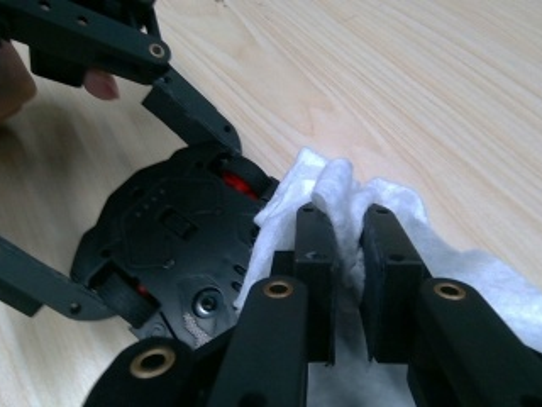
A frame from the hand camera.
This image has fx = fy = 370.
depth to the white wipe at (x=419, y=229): 9.5 cm
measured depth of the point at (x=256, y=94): 21.4 cm
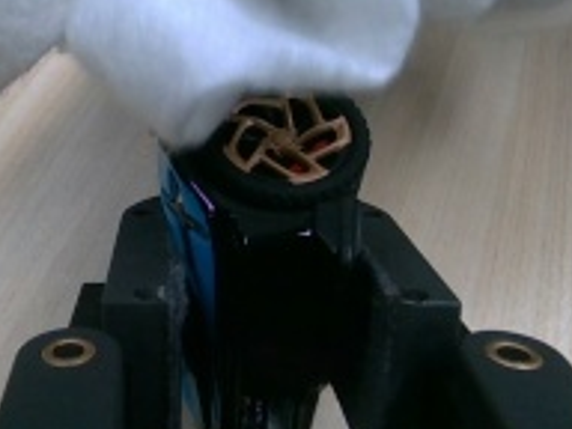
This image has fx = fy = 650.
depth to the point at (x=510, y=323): 14.7 cm
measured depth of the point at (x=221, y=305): 8.0 cm
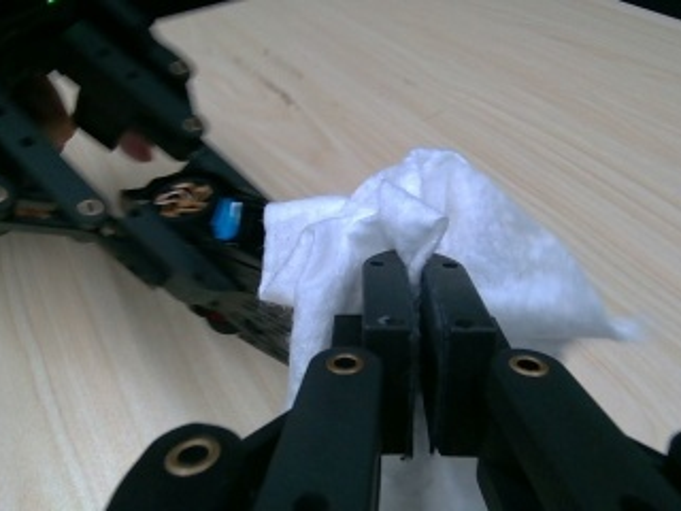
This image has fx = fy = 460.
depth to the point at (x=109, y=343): 19.2 cm
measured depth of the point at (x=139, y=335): 19.4 cm
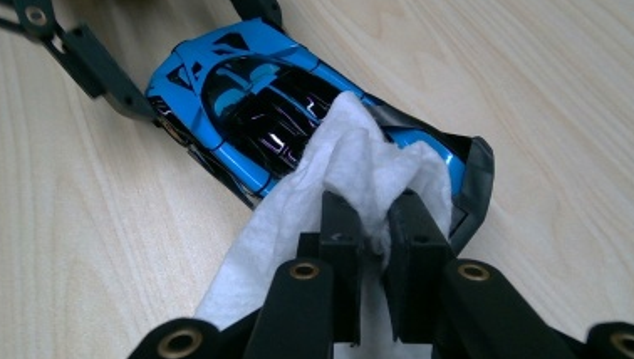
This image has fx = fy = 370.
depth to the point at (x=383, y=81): 18.3 cm
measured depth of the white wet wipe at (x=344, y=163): 8.8 cm
